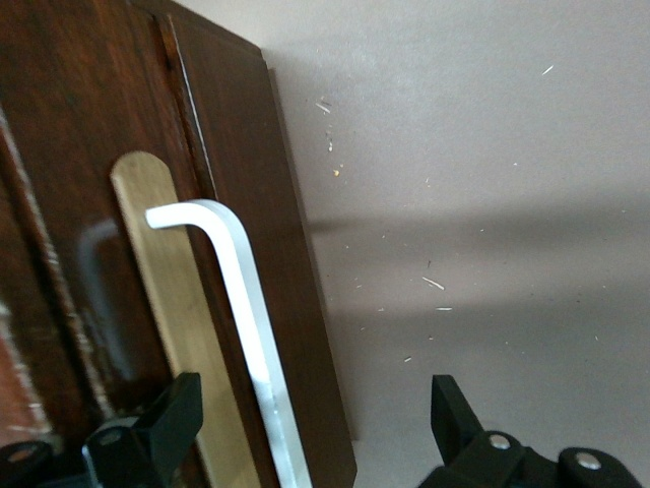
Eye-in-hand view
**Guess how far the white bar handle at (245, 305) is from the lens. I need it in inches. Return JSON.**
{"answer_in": 5.6}

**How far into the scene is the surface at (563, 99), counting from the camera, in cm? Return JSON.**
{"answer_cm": 23.2}

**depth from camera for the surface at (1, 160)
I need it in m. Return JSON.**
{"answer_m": 0.102}

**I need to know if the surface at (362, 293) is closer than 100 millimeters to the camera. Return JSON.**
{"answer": false}

